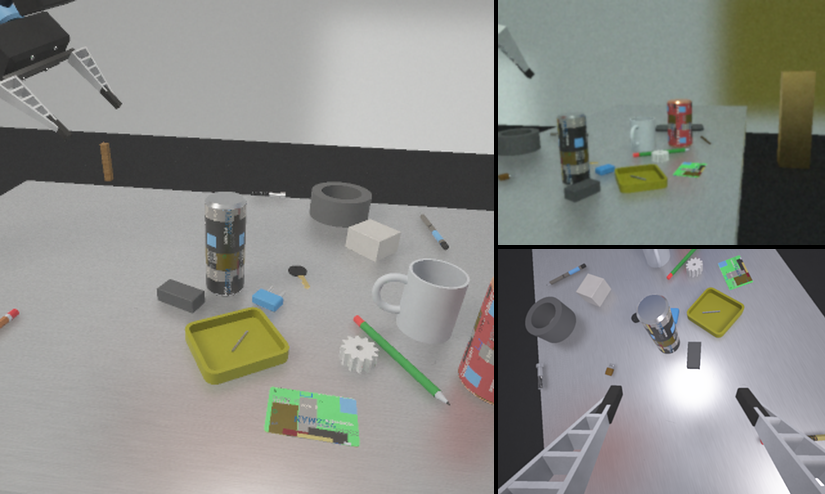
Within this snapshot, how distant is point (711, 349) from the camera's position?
0.341 metres

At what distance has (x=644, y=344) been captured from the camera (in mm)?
385

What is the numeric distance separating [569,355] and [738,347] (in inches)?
16.48

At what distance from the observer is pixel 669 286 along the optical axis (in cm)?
41.0

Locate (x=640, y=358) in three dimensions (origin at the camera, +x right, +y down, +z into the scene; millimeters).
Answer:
(-47, -33, 378)

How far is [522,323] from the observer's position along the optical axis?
192.1 cm

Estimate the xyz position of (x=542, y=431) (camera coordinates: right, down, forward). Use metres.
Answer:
(-1.082, 0.545, 1.479)

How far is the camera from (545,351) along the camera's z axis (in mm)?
458

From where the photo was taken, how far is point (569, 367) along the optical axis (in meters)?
0.423

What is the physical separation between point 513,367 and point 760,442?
91.76 inches

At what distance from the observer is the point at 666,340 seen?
297 millimetres

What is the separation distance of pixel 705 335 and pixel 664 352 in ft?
0.329

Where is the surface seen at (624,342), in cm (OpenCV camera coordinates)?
(-9.2, -7.4, 40.1)

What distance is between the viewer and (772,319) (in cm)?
32.5

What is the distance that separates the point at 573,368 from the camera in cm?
41.9

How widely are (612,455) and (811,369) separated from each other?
42.6 cm

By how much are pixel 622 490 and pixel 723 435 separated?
226 mm
